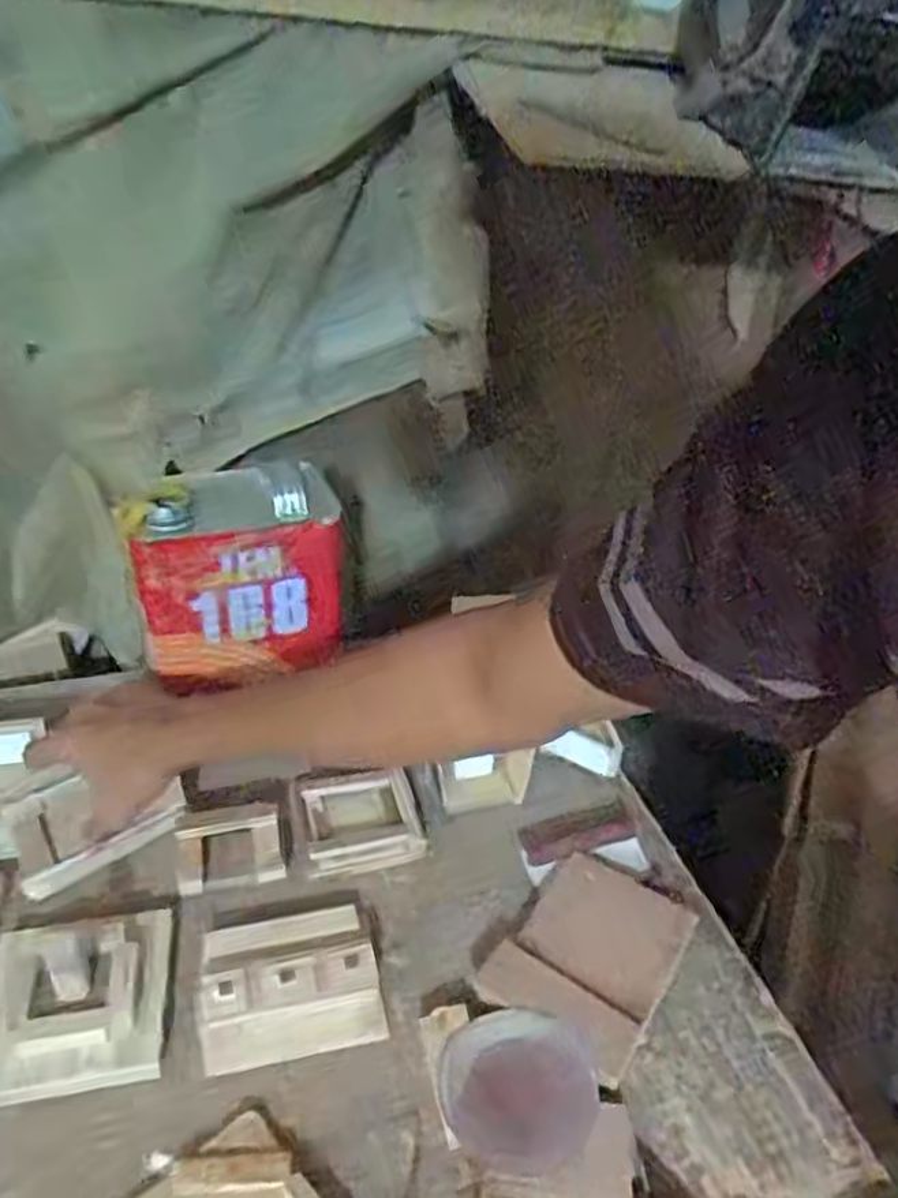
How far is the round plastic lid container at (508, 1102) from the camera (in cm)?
53.0
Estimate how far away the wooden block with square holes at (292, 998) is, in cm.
58.1
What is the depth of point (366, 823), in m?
0.682
